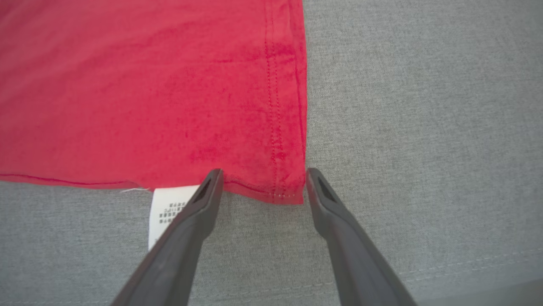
Say how much deeper pixel [261, 229] sits than pixel [328, 217]. -> 3.8 cm.
Based on this photo, what's the distance between pixel [259, 43] and pixel [63, 95]? -> 13.2 cm.
Pixel [467, 220] — depth? -> 11.6 cm.
How far does pixel [328, 217] sit from pixel [64, 235]? -> 15.0 cm.
Is the distance from the camera to pixel [370, 17] smaller than the distance from the camera to pixel [64, 235]? True or false? -> False.
I'm wondering how far pixel [370, 17] is from pixel [261, 229]. -> 16.2 cm.
